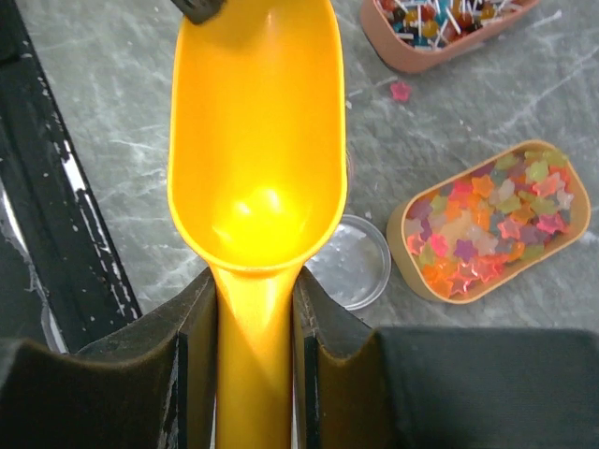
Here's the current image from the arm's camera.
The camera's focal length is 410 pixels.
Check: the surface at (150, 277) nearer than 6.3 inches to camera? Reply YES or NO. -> NO
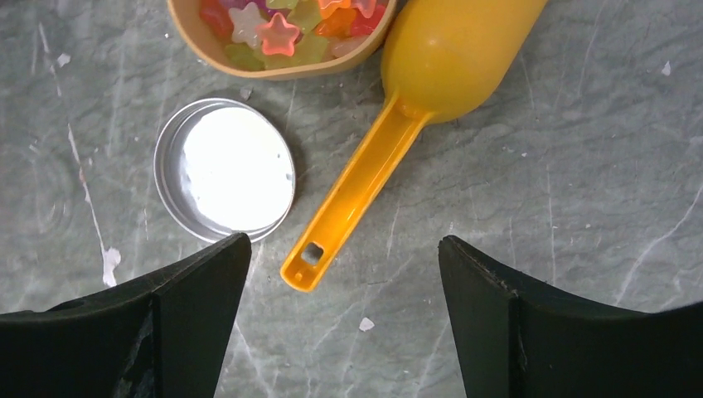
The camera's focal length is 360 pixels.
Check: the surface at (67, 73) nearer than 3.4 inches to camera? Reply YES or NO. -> NO
